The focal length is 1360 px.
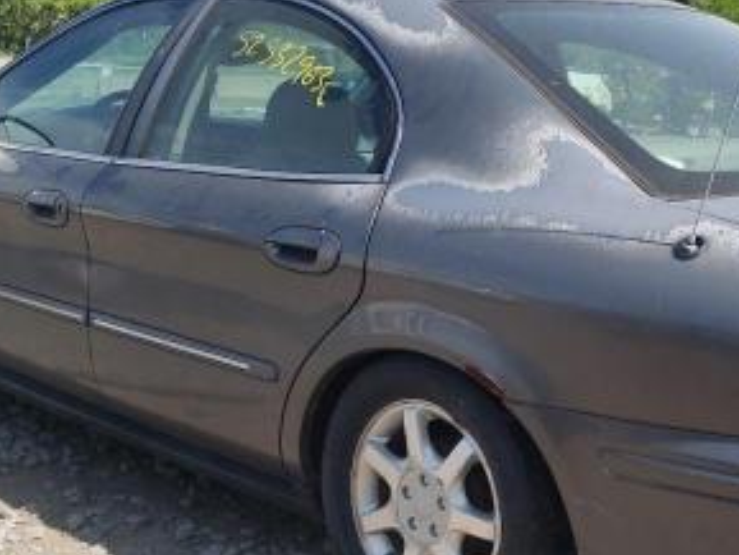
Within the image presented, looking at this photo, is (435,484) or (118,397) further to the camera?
(118,397)

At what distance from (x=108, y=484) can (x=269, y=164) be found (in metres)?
1.35

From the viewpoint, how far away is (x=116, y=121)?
3.97 meters

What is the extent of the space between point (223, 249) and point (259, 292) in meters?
0.17

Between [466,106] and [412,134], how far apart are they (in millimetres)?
143

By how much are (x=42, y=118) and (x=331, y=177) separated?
147 cm

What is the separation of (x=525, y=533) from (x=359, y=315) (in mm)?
627

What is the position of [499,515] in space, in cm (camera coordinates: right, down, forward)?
(27, 50, 281)

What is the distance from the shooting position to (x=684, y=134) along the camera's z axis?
2945 millimetres

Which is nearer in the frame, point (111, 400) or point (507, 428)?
point (507, 428)

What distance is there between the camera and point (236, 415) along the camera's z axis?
343 centimetres

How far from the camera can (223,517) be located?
397 cm

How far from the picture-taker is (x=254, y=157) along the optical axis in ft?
11.5

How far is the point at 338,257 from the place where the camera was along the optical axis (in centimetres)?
311

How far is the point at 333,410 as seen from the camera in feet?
10.6

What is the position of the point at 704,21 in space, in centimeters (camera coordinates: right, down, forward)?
(91, -70, 371)

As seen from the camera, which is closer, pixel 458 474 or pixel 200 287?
pixel 458 474

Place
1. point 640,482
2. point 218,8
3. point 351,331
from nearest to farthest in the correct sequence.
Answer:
point 640,482
point 351,331
point 218,8

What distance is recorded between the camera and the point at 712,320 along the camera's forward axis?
2.46m

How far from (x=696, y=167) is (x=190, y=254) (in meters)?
1.34

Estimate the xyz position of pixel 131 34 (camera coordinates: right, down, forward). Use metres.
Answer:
(-0.69, -0.70, 4.15)

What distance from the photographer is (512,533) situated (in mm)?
2780

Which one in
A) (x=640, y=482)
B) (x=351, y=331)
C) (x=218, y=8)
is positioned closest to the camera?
(x=640, y=482)
